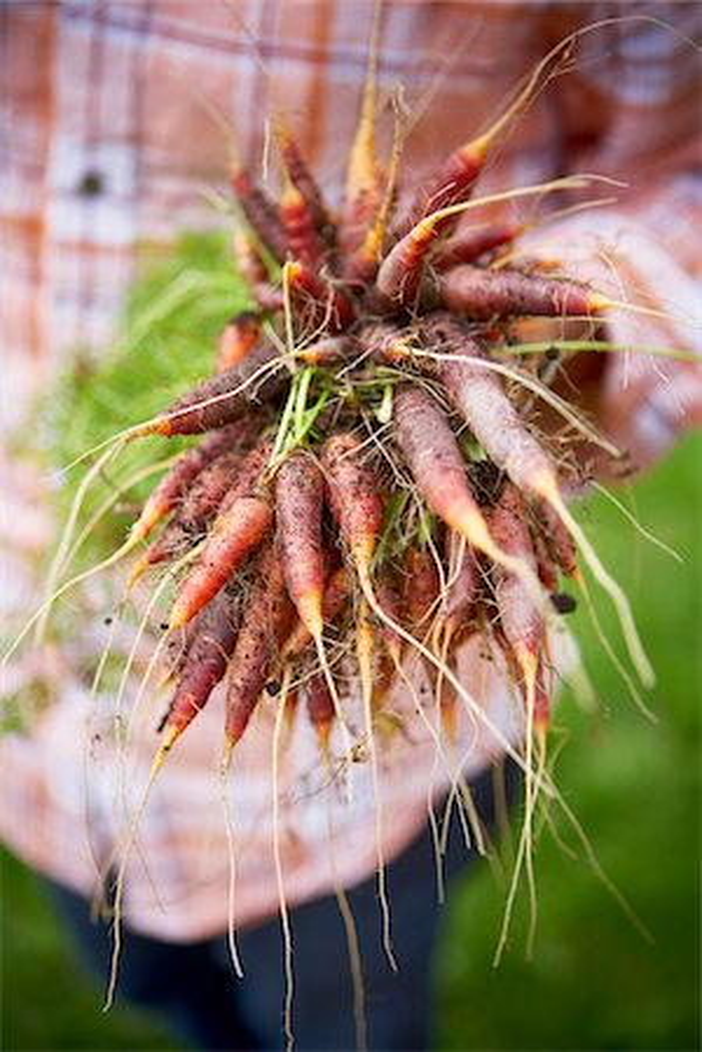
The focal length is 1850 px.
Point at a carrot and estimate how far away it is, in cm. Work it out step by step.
Position in the image: (256, 644)
Endpoints: (225, 765), (274, 548)
Span in the image = √((274 − 225)² + (765 − 548)²) = 222 px
Actual span ≈ 8.8 cm
Distance from the camera = focal length × actual span ÷ span in the image = 1850 × 8.8 ÷ 222 = 73.3 cm
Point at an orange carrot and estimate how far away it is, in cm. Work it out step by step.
Position in the image: (518, 597)
Endpoints: (506, 487), (537, 730)
Span in the image = √((537 − 506)² + (730 − 487)²) = 245 px
Actual span ≈ 9.3 cm
Distance from the camera = focal length × actual span ÷ span in the image = 1850 × 9.3 ÷ 245 = 70.2 cm
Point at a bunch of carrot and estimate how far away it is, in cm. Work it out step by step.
Position in the image: (366, 454)
Endpoints: (324, 744), (370, 80)
Span in the image = √((370 − 324)² + (744 − 80)²) = 666 px
Actual span ≈ 26.4 cm
Distance from the camera = focal length × actual span ÷ span in the image = 1850 × 26.4 ÷ 666 = 73.3 cm
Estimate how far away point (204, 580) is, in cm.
71.6
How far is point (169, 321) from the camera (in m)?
0.93
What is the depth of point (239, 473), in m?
0.74
